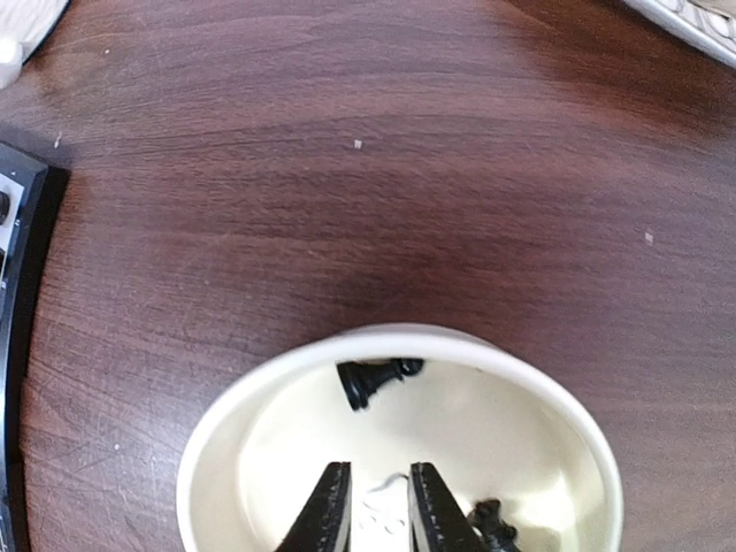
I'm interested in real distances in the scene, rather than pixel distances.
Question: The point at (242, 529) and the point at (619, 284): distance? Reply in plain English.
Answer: Straight-line distance, the point at (242, 529) to the point at (619, 284): 6.1 inches.

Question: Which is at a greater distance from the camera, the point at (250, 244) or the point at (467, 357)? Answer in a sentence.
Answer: Out of the point at (250, 244) and the point at (467, 357), the one further from the camera is the point at (250, 244).

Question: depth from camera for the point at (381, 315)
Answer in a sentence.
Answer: In this image, the depth of the point at (381, 315) is roughly 4.9 inches.

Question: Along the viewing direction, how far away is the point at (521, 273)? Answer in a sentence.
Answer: The camera sees the point at (521, 273) at a depth of 4.7 inches.

